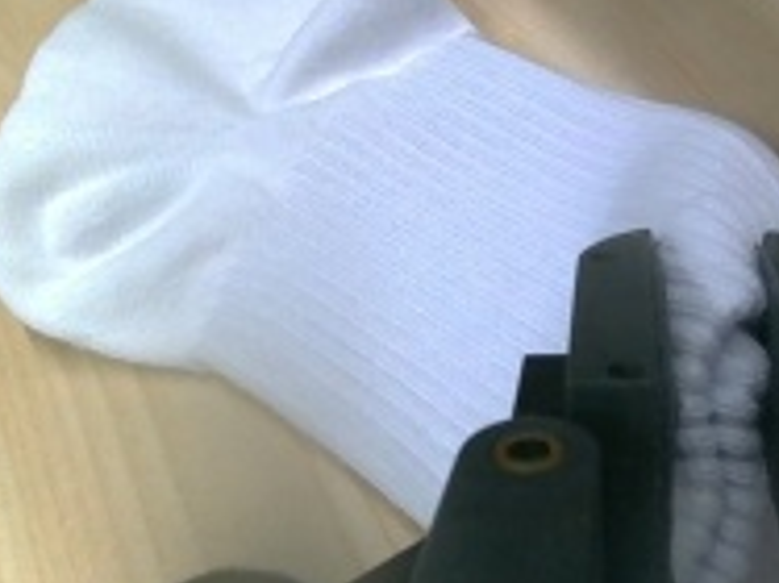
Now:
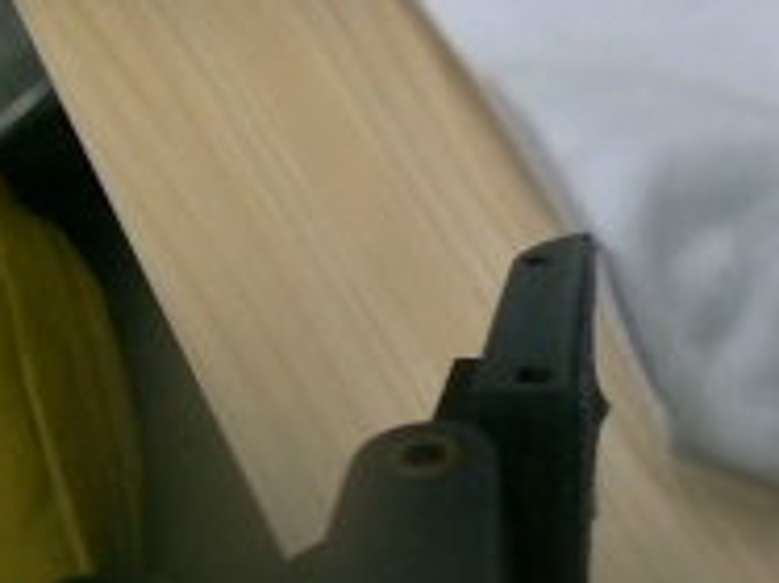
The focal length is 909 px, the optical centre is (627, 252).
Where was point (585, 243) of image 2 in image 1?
on the gripper
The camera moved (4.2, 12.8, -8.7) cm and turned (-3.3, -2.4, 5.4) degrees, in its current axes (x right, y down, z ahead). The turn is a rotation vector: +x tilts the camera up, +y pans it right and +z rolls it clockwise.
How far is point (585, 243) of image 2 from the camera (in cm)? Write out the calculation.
Same point in image 1: it moves with the camera, so can't triangulate
Depth ≈ 10.0 cm
